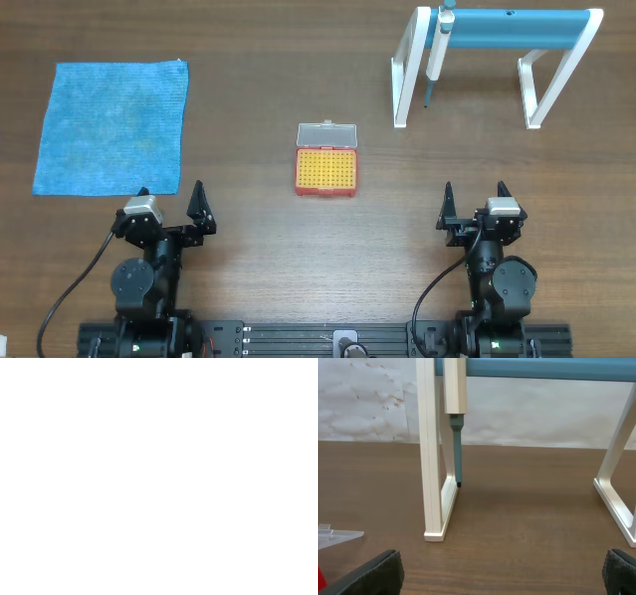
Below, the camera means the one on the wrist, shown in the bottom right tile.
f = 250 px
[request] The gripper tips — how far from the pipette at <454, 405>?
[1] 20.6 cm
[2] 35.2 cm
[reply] 1
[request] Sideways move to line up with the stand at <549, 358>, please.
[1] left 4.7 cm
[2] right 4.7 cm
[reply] 2
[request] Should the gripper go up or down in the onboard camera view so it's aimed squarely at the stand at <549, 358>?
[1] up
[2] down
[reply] 1
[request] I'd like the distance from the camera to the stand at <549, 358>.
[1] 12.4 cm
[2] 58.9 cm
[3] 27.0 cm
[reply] 3
